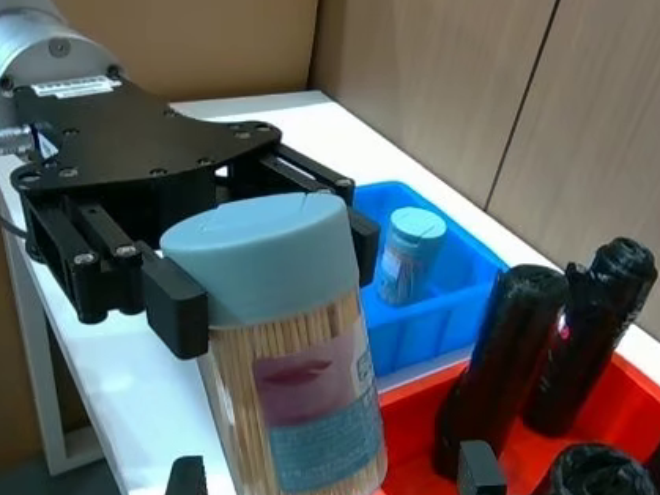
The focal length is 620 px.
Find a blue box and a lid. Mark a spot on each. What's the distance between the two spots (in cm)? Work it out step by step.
Blue box: at (410, 334), depth ≈ 48.1 cm
Lid: at (270, 257), depth ≈ 14.2 cm
Gap across the image ≈ 9.7 cm
Depth gap = 48.1 - 14.2 = 33.9 cm
Straight-line distance = sqrt(gap across the image^2 + depth gap^2) = sqrt(9.7^2 + 33.9^2) = 35.3 cm
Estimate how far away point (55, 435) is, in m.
1.032
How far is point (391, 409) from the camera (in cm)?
39.4
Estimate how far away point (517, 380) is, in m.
0.371
